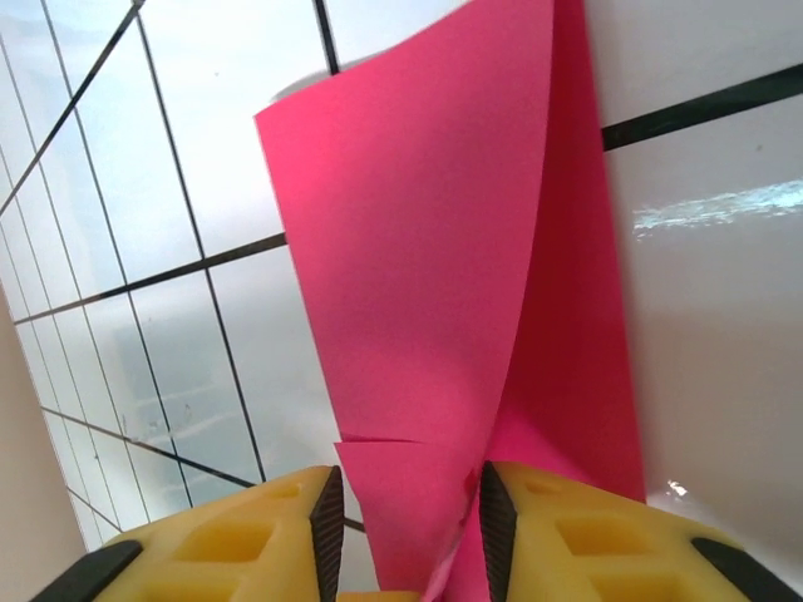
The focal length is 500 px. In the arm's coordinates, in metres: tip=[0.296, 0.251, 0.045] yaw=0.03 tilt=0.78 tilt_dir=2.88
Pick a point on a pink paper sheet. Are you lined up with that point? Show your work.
Pink paper sheet: pixel (467, 320)
Going straight down, the gripper lands at: (503, 428)
Error right in the picture ~ -0.011 m
Error up in the picture ~ 0.024 m
Picture right, in the arm's axes = (cos(yaw), sin(yaw)) = (cos(0.03), sin(0.03)) = (1.000, 0.030)
Picture up, in the arm's axes = (-sin(yaw), cos(yaw)) = (-0.030, 1.000)
Move = error right * picture right + error up * picture up = -0.011 * (1.000, 0.030) + 0.024 * (-0.030, 1.000) = (-0.012, 0.024) m
Goal = tip + move = (0.296, 0.251) + (-0.012, 0.024) = (0.284, 0.275) m
Distance to move = sqrt((-0.012)**2 + 0.024**2) = 0.027 m
Lined up (within 0.02 m)? 0.027 >= 0.02, so no
